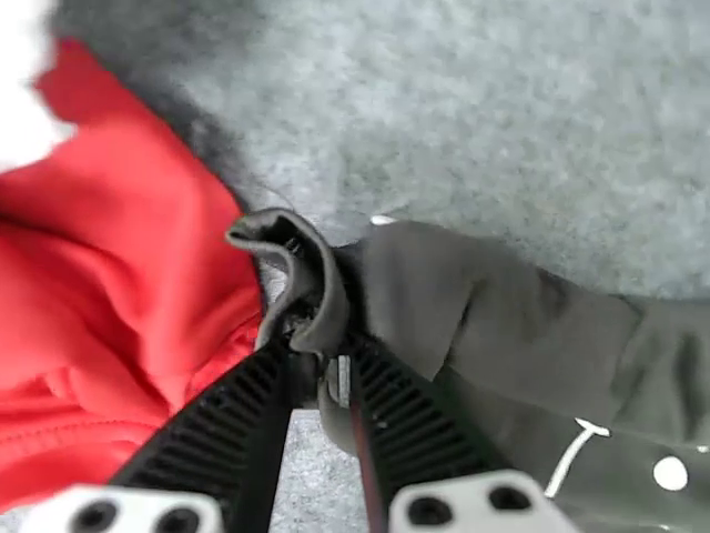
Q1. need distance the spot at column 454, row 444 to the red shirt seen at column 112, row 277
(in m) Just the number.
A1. 0.105

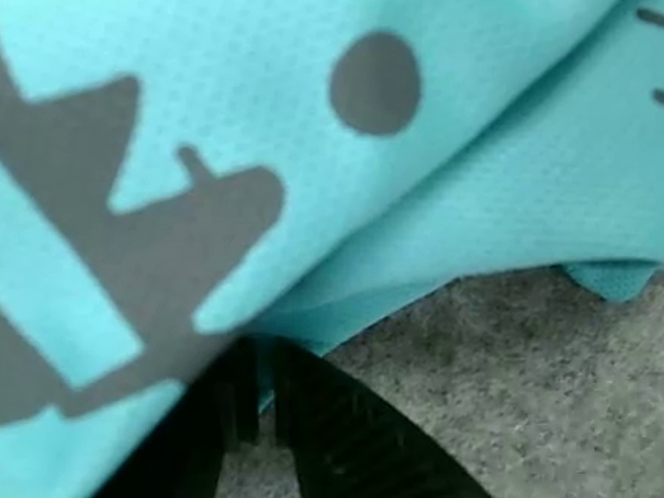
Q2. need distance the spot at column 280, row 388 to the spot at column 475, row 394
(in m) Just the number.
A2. 0.039

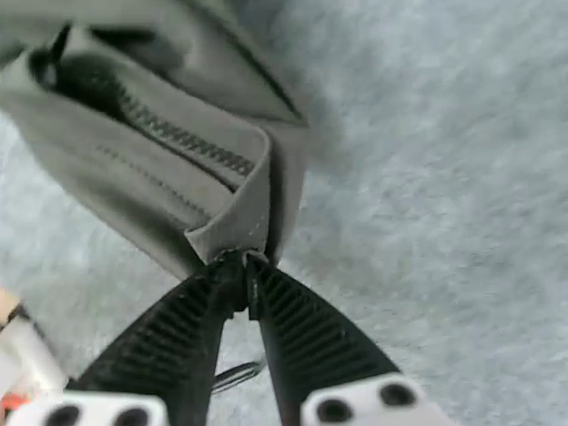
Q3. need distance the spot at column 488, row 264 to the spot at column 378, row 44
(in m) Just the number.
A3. 0.106

